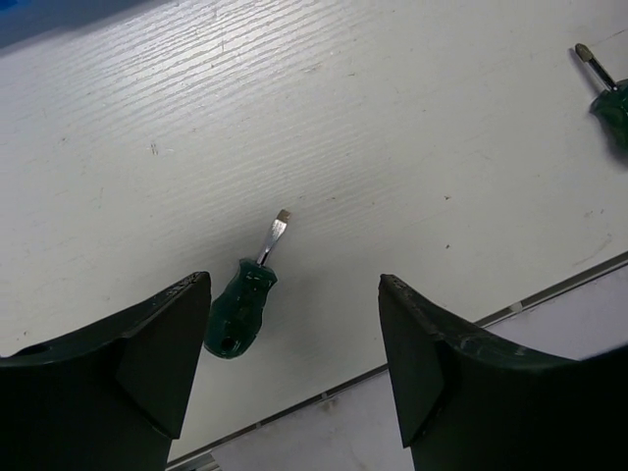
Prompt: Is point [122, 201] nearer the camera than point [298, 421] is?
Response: Yep

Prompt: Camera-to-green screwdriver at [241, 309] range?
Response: ~23cm

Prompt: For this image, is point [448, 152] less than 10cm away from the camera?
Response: Nope

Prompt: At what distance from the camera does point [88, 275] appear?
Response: ~24cm

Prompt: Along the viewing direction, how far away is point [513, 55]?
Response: ~24cm

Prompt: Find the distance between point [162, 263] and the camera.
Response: ~24cm

